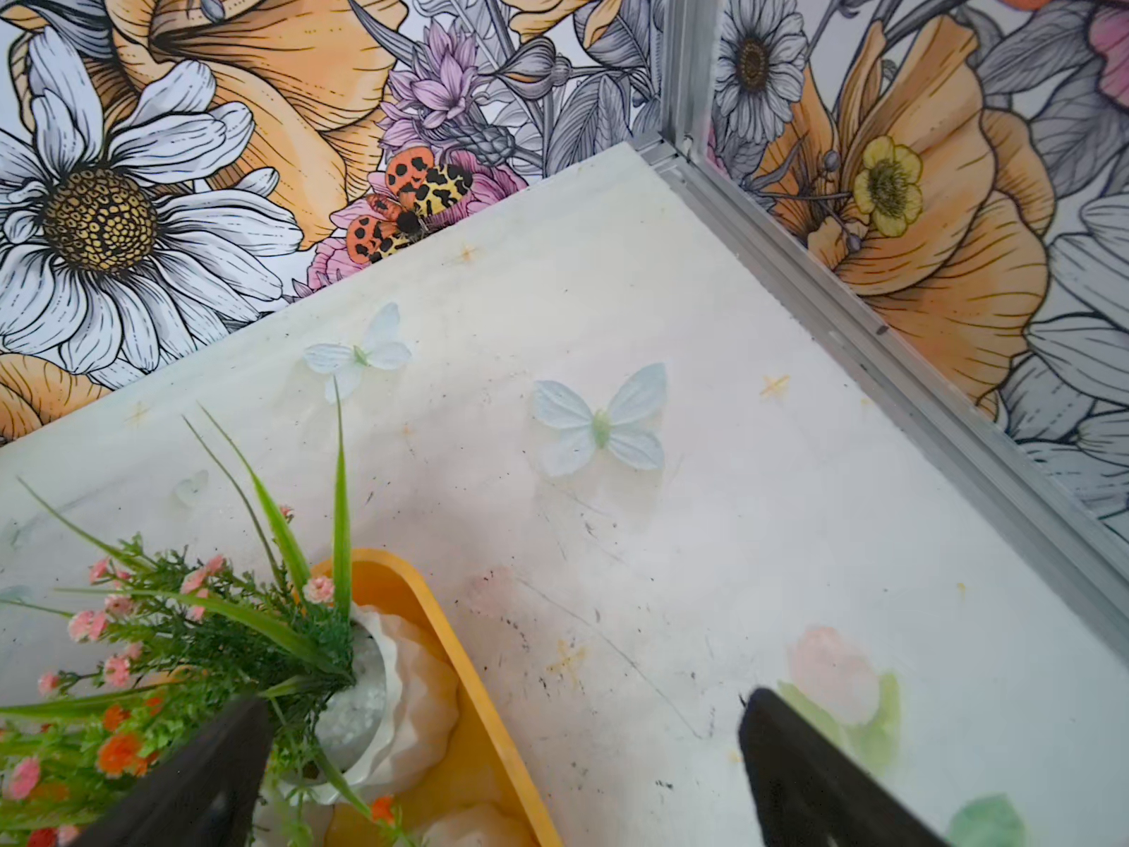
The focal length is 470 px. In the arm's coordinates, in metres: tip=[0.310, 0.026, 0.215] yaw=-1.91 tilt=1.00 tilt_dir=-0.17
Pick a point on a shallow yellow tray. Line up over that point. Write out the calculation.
Shallow yellow tray: pixel (480, 771)
Where the gripper would land: (591, 726)
Error right in the picture ~ -0.063 m
Error up in the picture ~ -0.021 m
Picture right, in the arm's axes = (cos(yaw), sin(yaw)) = (cos(-1.91), sin(-1.91)) = (-0.333, -0.943)
Picture up, in the arm's axes = (-sin(yaw), cos(yaw)) = (0.943, -0.333)
Move = error right * picture right + error up * picture up = -0.063 * (-0.333, -0.943) + (-0.021) * (0.943, -0.333) = (0.001, 0.066) m
Goal = tip + move = (0.310, 0.026) + (0.001, 0.066) = (0.311, 0.092) m
Length of the move = sqrt(0.001**2 + 0.066**2) = 0.066 m
Already lined up (within 0.02 m)? 0.066 >= 0.02, so no
